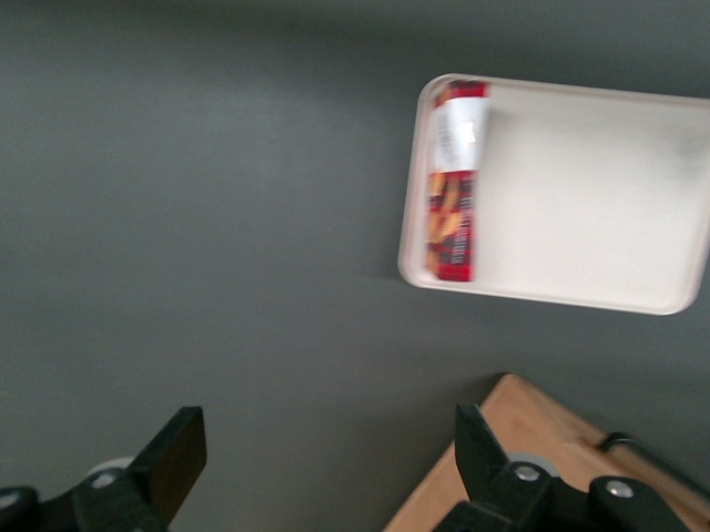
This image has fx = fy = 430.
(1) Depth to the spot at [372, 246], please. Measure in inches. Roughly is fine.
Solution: The spot at [372, 246] sits about 23 in away.
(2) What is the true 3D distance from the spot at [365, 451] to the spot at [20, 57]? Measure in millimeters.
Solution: Roughly 703 mm in a straight line.
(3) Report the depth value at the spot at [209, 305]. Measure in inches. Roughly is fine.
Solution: Roughly 24 in from the viewpoint.
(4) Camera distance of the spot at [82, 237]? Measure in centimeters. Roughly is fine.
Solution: 59 cm from the camera.
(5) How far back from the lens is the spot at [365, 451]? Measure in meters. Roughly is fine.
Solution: About 0.62 m.
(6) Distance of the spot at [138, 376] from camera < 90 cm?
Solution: yes
